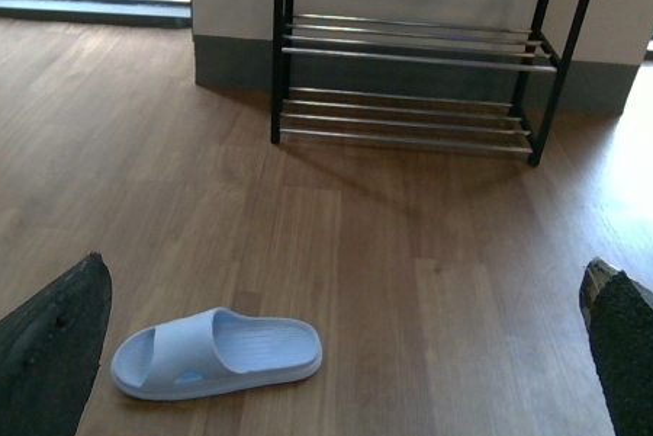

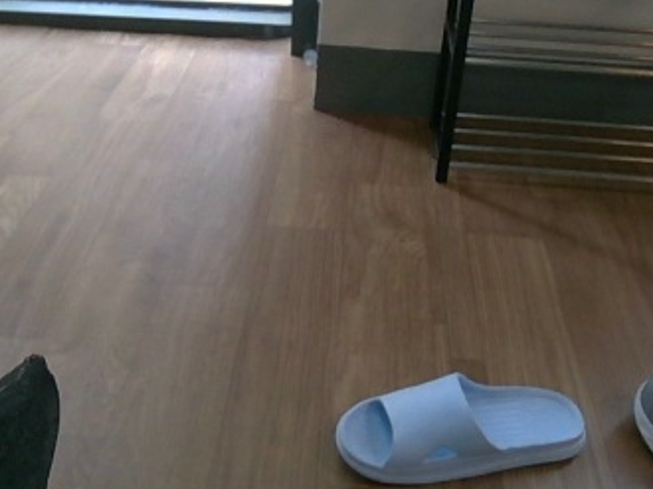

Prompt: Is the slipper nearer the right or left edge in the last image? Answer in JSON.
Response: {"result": "right"}

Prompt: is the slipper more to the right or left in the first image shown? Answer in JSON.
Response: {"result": "left"}

